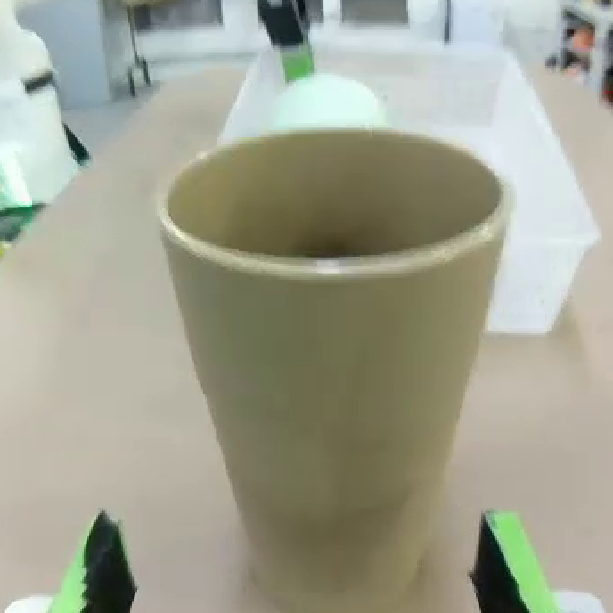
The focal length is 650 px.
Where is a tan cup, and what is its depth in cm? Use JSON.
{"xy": [378, 309], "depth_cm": 12.9}
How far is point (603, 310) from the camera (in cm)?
36.7
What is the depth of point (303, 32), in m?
0.47
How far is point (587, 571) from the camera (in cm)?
22.6
